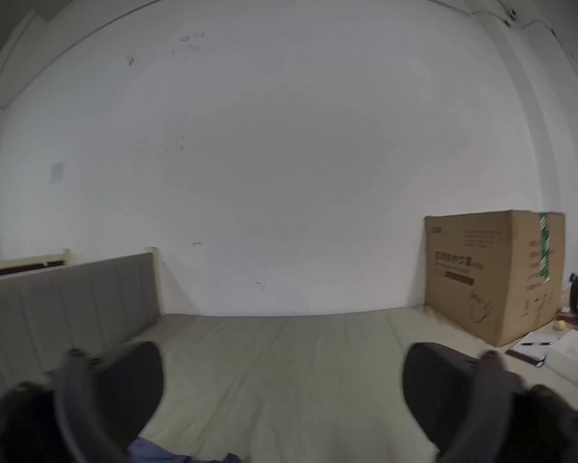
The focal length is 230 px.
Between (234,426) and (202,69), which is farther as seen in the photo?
(202,69)

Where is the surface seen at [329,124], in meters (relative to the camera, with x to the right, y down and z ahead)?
(0.221, -0.576, 1.126)

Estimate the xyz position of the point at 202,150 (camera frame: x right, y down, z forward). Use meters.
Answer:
(-0.472, -0.448, 1.127)

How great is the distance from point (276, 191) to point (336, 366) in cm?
83.8

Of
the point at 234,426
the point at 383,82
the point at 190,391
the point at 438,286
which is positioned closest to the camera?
the point at 234,426

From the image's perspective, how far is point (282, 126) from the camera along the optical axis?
1.13 meters

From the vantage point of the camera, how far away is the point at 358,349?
713 mm

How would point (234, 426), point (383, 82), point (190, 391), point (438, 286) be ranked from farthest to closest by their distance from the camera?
point (383, 82) → point (438, 286) → point (190, 391) → point (234, 426)

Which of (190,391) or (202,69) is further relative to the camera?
(202,69)

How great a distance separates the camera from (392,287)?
112.4 centimetres

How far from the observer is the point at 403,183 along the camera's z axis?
1123 millimetres

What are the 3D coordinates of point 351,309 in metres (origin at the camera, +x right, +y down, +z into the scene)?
(0.333, 0.412, 1.124)

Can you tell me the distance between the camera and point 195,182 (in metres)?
1.13

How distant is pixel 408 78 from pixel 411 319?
141.7 centimetres

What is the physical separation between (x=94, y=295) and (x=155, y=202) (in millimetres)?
653

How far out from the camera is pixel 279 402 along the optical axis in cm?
46.7

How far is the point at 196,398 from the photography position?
46.1 cm

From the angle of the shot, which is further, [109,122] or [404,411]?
[109,122]

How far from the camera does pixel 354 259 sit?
44.44 inches

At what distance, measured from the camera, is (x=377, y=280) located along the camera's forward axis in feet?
3.69

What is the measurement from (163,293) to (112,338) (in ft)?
1.56

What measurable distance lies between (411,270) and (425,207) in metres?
0.36

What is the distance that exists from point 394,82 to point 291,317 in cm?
150.7
